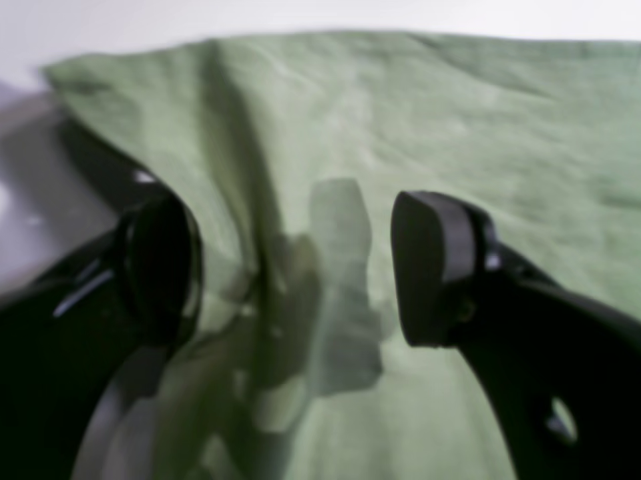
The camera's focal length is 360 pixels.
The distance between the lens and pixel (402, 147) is 0.153 m.
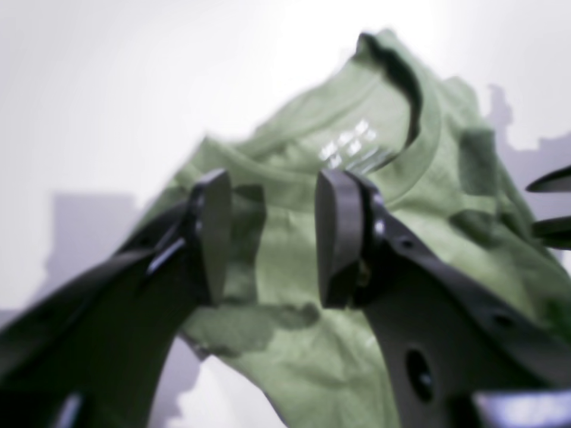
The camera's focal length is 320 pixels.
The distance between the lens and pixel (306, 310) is 0.199 m.
